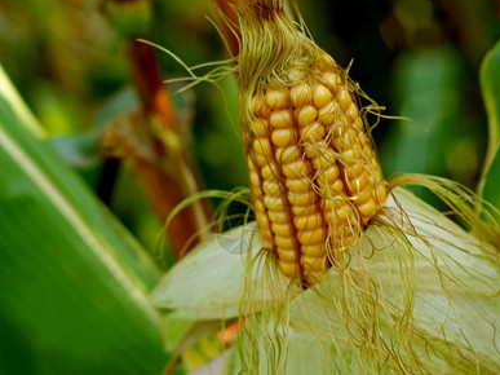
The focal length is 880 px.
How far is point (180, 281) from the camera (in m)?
0.383
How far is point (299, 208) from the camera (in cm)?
33.9
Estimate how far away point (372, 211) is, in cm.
34.8
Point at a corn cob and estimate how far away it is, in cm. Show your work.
Location: (304, 150)
Opposite edges: (273, 5), (319, 277)
Size in the image = √((319 - 273)² + (277 - 5)²) = 276 px
Actual size ≈ 10.5 cm
Depth = focal length · actual size / size in the image = 880 · 10.5 / 276 = 33.5 cm
